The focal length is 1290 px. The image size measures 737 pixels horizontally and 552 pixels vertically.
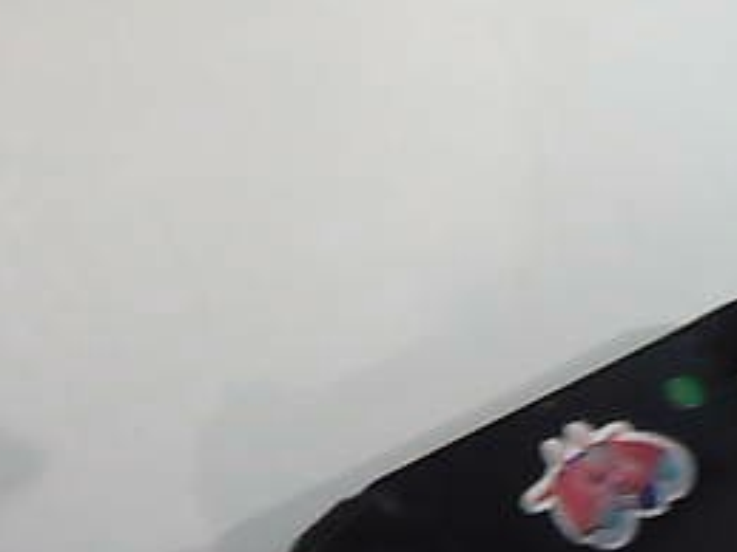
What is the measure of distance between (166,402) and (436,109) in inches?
5.42

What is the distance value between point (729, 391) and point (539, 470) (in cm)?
6.8

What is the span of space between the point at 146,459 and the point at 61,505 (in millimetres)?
25

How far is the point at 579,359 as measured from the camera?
1.306 ft

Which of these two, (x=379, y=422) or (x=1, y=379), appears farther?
(x=379, y=422)

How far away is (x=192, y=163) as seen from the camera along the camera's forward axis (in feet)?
1.271

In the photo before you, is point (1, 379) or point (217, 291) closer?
point (1, 379)

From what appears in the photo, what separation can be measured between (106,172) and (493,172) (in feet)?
0.409

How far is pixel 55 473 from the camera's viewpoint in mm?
336

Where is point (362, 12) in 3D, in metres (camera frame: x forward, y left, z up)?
(0.432, 0.002, 0.089)

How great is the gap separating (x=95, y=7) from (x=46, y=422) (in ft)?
0.446

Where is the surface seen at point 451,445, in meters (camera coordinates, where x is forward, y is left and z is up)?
(0.345, -0.022, -0.045)

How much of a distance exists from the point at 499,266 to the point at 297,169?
2.76 inches

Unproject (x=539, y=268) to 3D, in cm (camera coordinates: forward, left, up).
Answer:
(40.8, -5.4, 0.2)

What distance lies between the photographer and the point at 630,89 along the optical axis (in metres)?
0.452

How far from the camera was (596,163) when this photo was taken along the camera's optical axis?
1.420 feet

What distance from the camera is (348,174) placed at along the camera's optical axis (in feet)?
1.321

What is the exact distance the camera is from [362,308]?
384mm

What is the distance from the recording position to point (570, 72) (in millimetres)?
447

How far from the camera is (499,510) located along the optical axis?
0.338m
